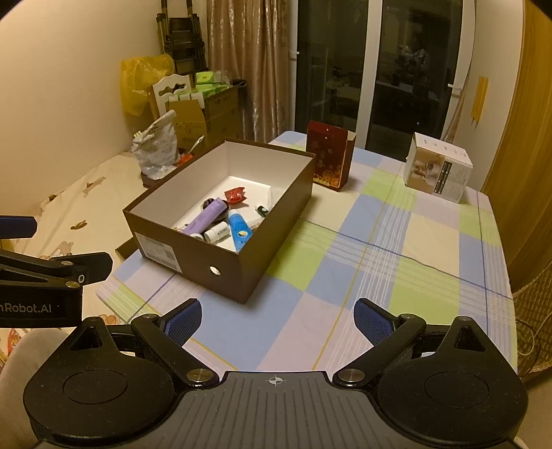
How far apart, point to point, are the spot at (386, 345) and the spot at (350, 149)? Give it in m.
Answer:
0.589 m
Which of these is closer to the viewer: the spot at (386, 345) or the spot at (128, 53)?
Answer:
the spot at (386, 345)
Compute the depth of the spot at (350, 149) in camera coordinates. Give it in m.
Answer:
0.579 m
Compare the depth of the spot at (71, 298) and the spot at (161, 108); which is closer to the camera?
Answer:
the spot at (71, 298)
